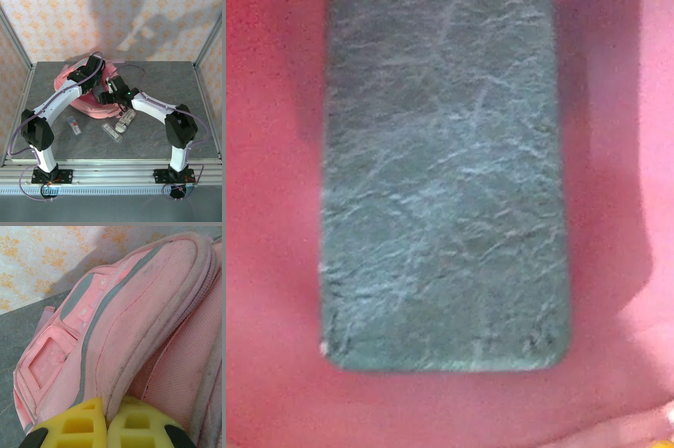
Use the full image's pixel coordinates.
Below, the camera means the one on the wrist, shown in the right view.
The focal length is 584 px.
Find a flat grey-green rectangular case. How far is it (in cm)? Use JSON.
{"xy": [443, 137], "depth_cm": 15.4}
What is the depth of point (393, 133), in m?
0.157
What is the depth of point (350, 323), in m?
0.146
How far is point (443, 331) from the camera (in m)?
0.142
